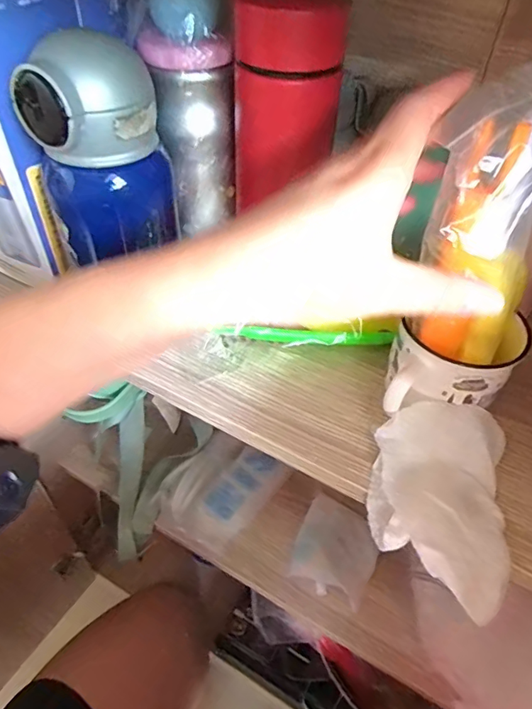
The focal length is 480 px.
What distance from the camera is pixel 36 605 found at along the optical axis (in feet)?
2.062

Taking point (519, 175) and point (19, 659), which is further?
point (19, 659)

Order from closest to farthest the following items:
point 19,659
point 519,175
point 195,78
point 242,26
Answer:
point 519,175 < point 242,26 < point 195,78 < point 19,659

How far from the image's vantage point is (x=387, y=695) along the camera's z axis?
1.796 ft

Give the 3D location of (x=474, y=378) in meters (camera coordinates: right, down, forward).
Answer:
(0.115, 0.013, 0.266)

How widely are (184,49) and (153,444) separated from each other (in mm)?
431

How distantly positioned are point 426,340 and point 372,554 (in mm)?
306

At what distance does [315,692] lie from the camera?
0.595 m

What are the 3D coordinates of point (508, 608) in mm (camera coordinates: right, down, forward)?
(205, 215, 406)

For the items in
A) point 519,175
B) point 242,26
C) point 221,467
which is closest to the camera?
point 519,175

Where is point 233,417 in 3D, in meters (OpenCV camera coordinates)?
(-0.021, 0.040, 0.308)

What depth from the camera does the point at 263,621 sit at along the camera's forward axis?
19.27 inches

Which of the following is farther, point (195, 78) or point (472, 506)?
point (195, 78)

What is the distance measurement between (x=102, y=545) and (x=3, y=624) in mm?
154

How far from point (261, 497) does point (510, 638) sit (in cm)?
25.7

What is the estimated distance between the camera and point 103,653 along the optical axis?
586 mm

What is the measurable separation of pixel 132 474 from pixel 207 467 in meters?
0.081

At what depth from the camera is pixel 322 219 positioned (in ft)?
0.604

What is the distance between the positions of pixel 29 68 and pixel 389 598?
0.494 m

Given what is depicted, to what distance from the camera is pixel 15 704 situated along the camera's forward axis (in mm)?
522

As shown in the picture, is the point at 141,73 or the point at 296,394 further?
the point at 296,394

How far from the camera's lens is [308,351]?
35.0 centimetres

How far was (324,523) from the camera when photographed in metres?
0.505
